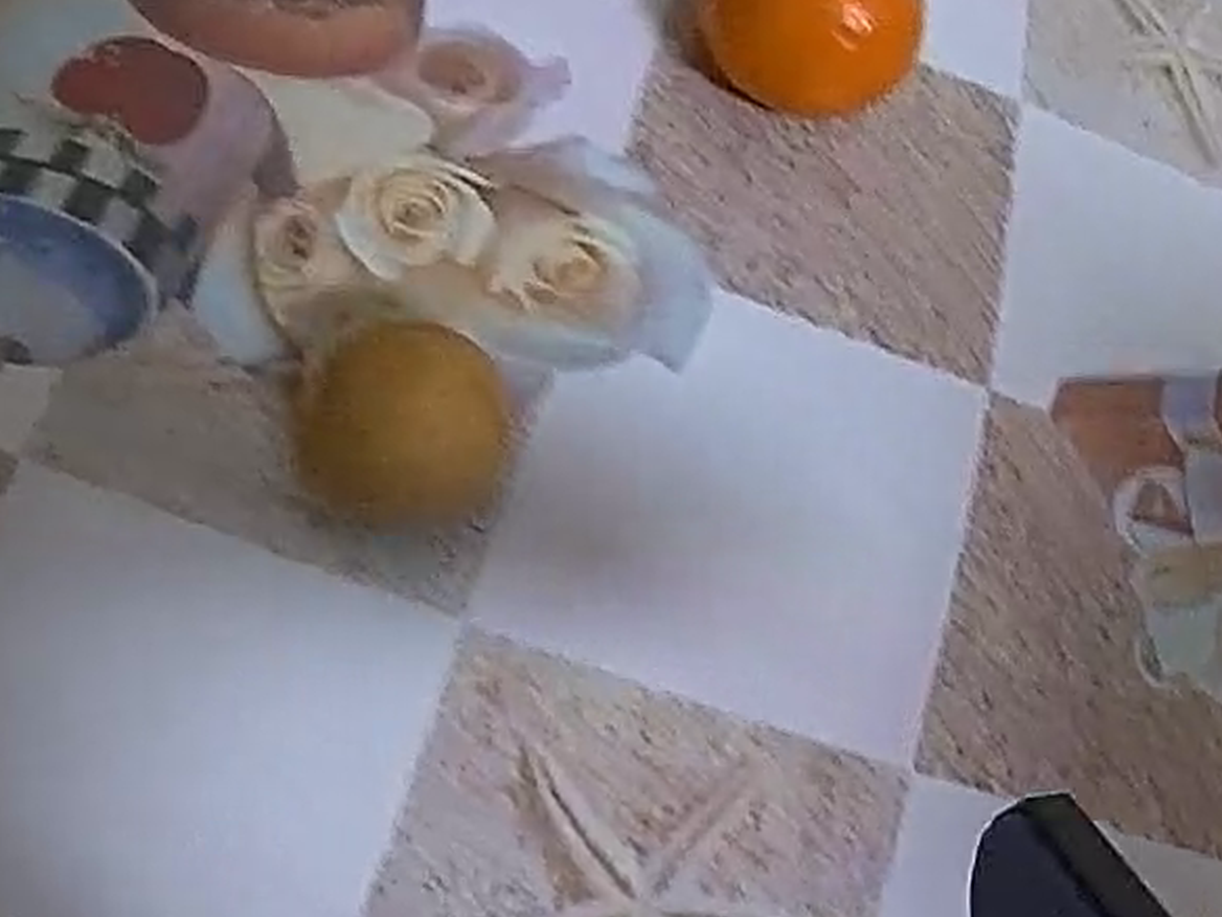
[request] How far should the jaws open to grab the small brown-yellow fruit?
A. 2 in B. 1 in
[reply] B
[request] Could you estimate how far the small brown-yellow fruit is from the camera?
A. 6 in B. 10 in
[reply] A
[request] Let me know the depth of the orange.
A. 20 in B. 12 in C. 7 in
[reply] C
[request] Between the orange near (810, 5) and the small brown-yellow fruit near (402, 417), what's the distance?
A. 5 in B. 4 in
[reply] B
